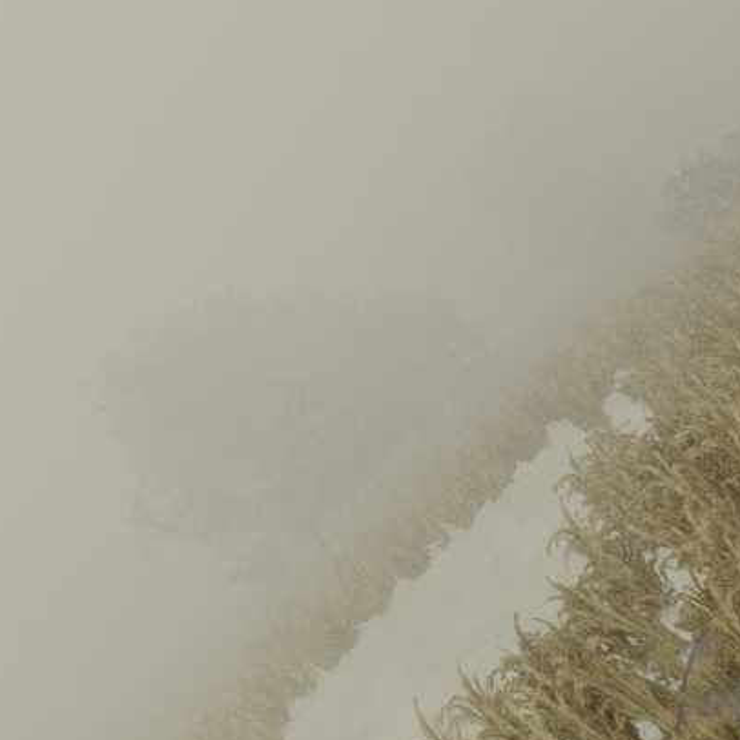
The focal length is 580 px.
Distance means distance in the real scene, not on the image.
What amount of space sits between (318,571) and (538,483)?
17.9m

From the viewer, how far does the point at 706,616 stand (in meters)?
5.32

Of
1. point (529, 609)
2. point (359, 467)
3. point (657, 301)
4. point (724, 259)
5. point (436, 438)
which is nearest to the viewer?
point (529, 609)

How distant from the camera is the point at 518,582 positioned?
44.6 ft

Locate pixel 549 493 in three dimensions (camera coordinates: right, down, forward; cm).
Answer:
(543, 372, 1707)

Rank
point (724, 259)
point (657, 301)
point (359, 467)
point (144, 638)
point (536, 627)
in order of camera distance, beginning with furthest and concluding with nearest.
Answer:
point (144, 638) > point (359, 467) > point (657, 301) > point (724, 259) > point (536, 627)

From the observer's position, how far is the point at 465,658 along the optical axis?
12.4m

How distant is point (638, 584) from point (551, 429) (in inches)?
542

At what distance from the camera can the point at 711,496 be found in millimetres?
7228

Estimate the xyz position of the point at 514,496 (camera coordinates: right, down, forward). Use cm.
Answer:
(485, 424, 1895)

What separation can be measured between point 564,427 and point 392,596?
28.0ft

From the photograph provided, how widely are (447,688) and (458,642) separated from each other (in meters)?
1.55

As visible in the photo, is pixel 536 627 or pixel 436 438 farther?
pixel 436 438

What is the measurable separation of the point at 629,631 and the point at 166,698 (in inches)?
1351

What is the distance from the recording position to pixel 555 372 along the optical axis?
2209cm

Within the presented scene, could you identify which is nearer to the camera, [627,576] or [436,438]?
[627,576]

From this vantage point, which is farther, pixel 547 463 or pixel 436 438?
pixel 436 438

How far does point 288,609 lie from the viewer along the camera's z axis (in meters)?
21.0

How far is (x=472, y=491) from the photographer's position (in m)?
19.5
